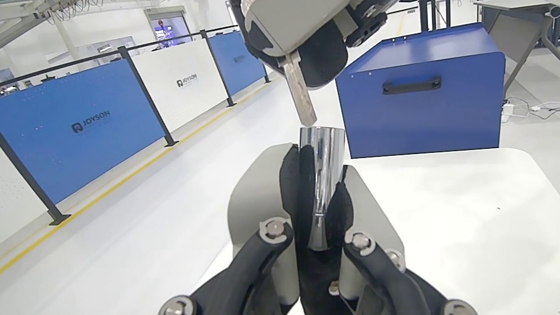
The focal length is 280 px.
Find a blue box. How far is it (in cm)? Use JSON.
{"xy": [420, 93], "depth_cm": 69.1}
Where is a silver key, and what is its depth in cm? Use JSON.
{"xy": [300, 93], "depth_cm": 11.8}
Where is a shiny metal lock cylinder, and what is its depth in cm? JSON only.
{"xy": [321, 162], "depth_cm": 11.3}
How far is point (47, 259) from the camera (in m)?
1.855
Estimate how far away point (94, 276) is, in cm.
156.9
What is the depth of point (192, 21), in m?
5.819
